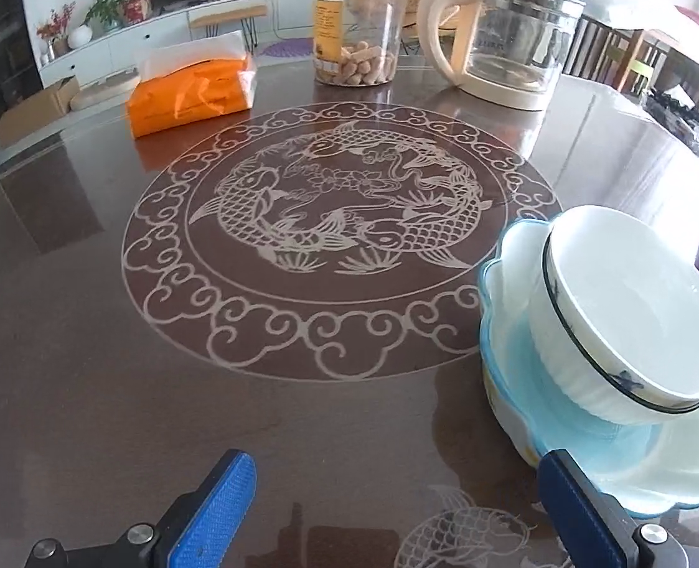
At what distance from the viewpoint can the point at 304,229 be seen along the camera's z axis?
0.879ft

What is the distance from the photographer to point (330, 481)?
0.161 m

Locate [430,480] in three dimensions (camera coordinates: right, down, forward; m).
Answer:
(0.037, 0.092, 0.160)

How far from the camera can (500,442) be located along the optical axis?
171 mm

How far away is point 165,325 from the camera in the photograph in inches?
8.57

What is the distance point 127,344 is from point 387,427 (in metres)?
0.166

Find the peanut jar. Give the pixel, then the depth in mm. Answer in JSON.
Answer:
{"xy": [358, 27], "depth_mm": 381}

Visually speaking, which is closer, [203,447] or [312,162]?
[203,447]

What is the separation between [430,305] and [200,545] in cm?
18.4

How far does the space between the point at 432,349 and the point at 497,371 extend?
0.070 meters

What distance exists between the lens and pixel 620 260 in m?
0.173

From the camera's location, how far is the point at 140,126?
1.212ft

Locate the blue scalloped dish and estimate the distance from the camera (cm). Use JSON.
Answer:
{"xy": [694, 469], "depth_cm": 11.6}

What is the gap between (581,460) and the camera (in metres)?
0.153

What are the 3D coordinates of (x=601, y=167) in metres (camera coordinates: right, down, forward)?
(0.282, -0.148, 0.360)

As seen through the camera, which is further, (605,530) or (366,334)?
(366,334)

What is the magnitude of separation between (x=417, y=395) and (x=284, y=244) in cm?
13.6

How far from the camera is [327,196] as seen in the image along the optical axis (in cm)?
29.2

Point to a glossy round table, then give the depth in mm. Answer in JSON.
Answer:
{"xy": [78, 357], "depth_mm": 203}

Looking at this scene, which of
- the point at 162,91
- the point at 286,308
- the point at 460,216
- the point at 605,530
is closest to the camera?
the point at 605,530
